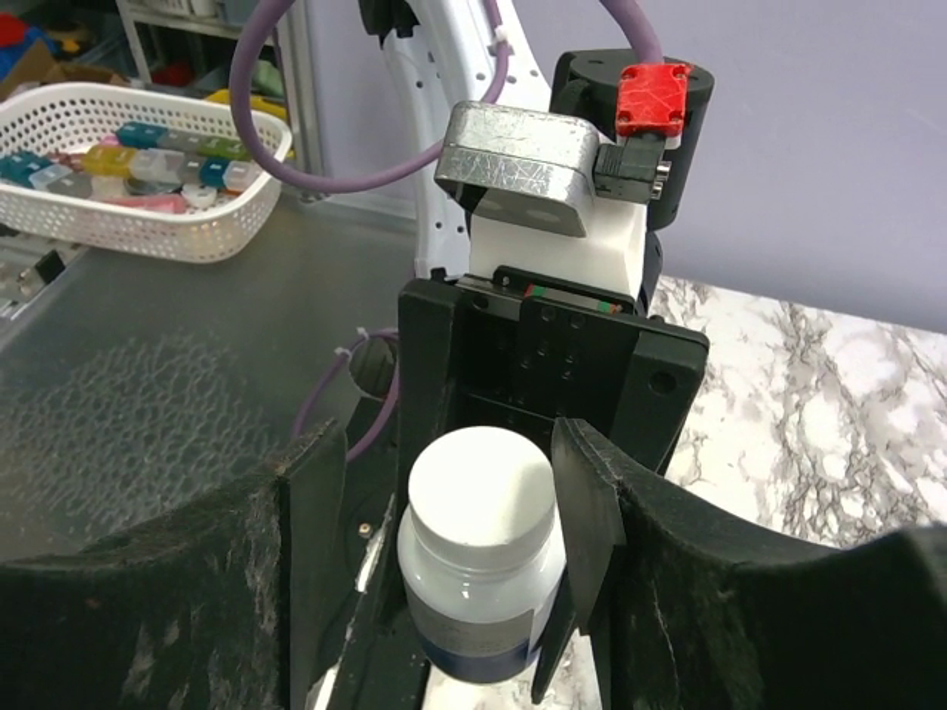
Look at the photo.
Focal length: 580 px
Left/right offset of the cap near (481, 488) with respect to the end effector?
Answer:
Close to 0.8 centimeters to the right.
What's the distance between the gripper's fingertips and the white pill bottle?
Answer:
Roughly 3.2 centimeters.
